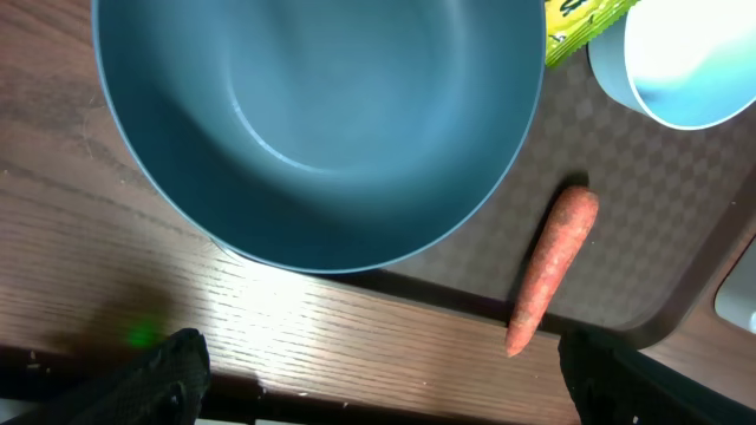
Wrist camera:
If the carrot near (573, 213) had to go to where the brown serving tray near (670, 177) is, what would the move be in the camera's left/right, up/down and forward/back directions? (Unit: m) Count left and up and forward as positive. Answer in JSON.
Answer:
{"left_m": -0.095, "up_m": 0.028, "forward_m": 0.036}
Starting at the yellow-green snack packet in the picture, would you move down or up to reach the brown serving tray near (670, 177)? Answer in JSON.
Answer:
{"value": "down"}
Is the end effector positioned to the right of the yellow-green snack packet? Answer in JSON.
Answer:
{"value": false}
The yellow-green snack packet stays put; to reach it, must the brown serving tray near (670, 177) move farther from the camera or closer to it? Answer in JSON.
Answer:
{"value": "closer"}
